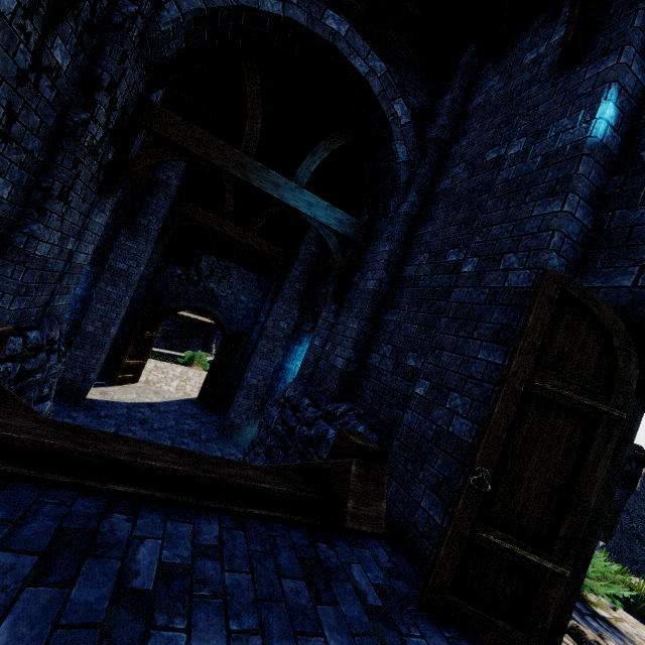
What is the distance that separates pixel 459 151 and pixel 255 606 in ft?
20.4

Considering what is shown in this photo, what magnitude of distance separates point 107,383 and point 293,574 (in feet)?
40.5

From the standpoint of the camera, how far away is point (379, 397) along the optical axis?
4715 mm

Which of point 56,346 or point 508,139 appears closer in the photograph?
point 508,139

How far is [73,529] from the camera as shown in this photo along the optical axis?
5.99 feet

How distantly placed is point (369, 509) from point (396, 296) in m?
3.44

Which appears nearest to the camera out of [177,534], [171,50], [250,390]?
[177,534]

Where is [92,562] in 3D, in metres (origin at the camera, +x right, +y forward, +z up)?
(-1.20, 1.68, -1.25)

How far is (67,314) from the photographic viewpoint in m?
9.59

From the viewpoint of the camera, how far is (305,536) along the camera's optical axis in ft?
8.54

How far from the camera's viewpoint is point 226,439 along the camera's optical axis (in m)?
11.1

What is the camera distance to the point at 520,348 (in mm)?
2396

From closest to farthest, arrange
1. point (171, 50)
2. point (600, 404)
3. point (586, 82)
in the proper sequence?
point (600, 404)
point (586, 82)
point (171, 50)

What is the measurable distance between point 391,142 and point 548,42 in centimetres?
235

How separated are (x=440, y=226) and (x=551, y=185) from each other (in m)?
1.93

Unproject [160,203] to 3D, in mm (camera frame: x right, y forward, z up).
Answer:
(-4961, 9891, 3663)

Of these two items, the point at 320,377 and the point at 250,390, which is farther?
the point at 250,390

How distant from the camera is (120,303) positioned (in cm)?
979

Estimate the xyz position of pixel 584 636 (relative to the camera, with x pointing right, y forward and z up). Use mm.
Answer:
(2189, 2699, -2628)

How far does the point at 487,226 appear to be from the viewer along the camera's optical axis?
3.66 meters

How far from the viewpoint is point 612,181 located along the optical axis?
2.99 m

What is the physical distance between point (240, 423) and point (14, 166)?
9.54 metres

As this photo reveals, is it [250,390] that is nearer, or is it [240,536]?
[240,536]
